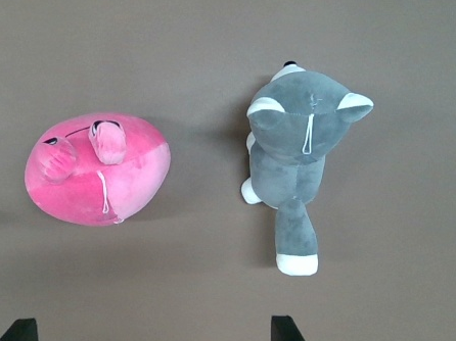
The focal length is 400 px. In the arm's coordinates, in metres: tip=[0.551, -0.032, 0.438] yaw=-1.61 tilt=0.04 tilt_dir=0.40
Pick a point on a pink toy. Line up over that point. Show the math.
Pink toy: at (98, 165)
Going straight down, the gripper lands at: (177, 197)
Offset right in the image ≈ -0.083 m
Offset up in the image ≈ 0.056 m
Image right, in the arm's axes = (cos(yaw), sin(yaw)) = (cos(-1.61), sin(-1.61)) = (-0.039, -0.999)
Image up, in the arm's axes = (-sin(yaw), cos(yaw)) = (0.999, -0.039)
Move = offset right * image right + offset up * image up = -0.083 * (-0.039, -0.999) + 0.056 * (0.999, -0.039) = (0.059, 0.081) m
Target = tip + move = (0.551, -0.032) + (0.059, 0.081) = (0.610, 0.049) m
Length of the move = sqrt(0.059^2 + 0.081^2) = 0.100 m
Lined up before moving (within 0.02 m)? 0.100 >= 0.02, so no
